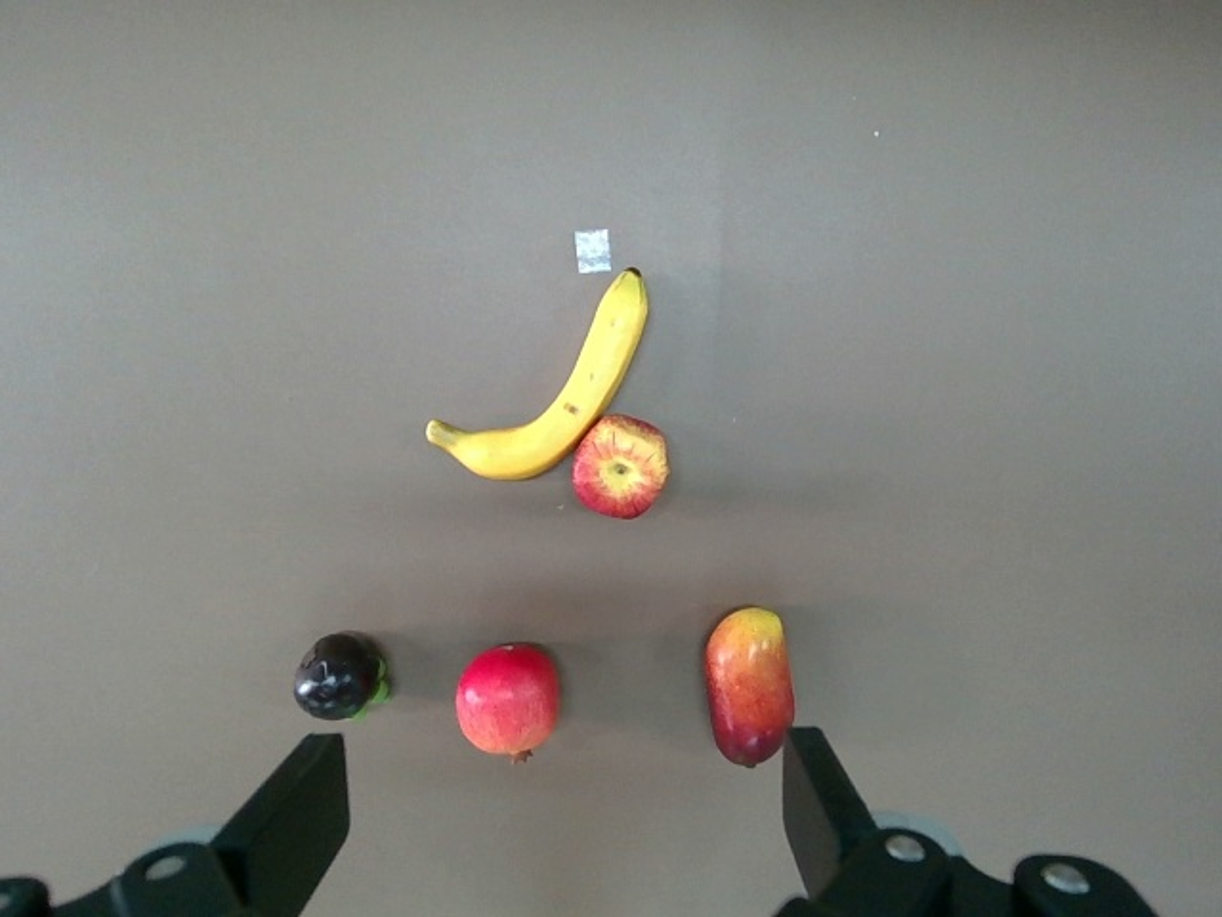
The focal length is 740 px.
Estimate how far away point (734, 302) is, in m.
0.536
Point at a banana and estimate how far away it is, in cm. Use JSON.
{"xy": [516, 453], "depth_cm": 52.6}
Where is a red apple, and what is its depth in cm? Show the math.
Location: (621, 469)
Endpoints: (601, 513), (639, 419)
Size in the image = sqrt((639 - 601)**2 + (513 - 419)**2) = 101 px
Real size ~ 6.9 cm
Depth = focal length * real size / size in the image = 740 * 6.9 / 101 = 50.6 cm
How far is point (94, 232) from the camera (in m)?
0.535
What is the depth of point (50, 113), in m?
0.521
